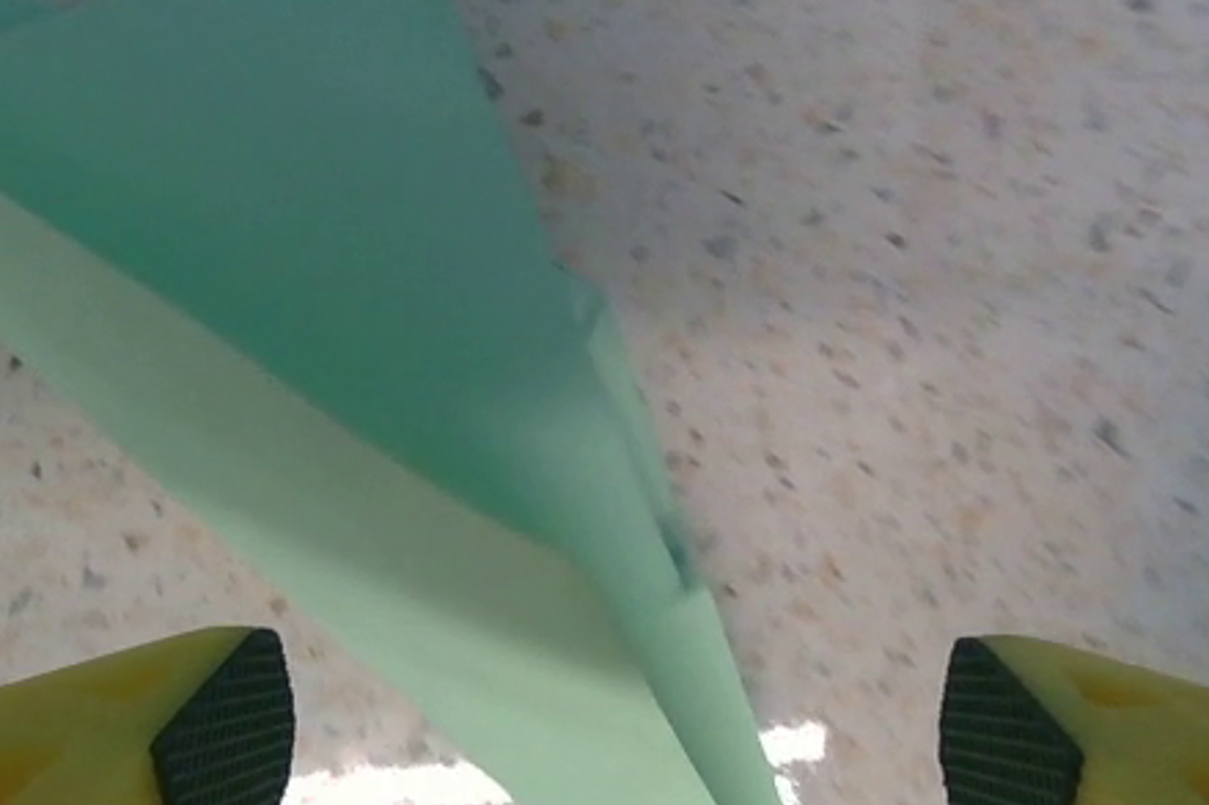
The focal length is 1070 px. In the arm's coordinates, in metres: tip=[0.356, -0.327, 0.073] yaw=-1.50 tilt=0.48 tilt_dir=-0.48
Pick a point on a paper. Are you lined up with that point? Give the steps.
Paper: at (221, 188)
Going straight down, the gripper lands at: (511, 509)
Offset right in the image: about -0.038 m
Offset up in the image: about 0.045 m
Image right, in the arm's axes = (cos(yaw), sin(yaw)) = (cos(-1.50), sin(-1.50)) = (0.071, -0.997)
Image up, in the arm's axes = (-sin(yaw), cos(yaw)) = (0.997, 0.071)
Move = offset right * image right + offset up * image up = -0.038 * (0.071, -0.997) + 0.045 * (0.997, 0.071) = (0.042, 0.041) m
New position = tip + move = (0.356, -0.327) + (0.042, 0.041) = (0.398, -0.286) m
Distance to move = sqrt(0.042^2 + 0.041^2) = 0.059 m
Lined up (within 0.02 m)? 0.059 >= 0.02, so no
